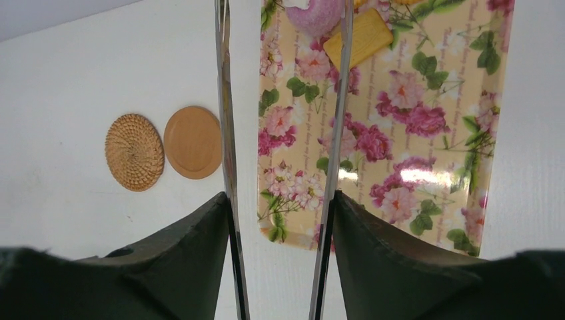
Tell me how far into the scene the spot at pixel [124, 200] sits, measured from the camera.
42.3 cm
how far between the woven brown round coaster at [134, 152] and the orange rectangular biscuit at [363, 37]
32.5 cm
How far back from the floral rectangular tray at [400, 133] is the smooth brown round coaster at [192, 142] along the optical axis?
8.7 cm
Depth to the orange rectangular biscuit at [363, 37], please.
26.2 cm
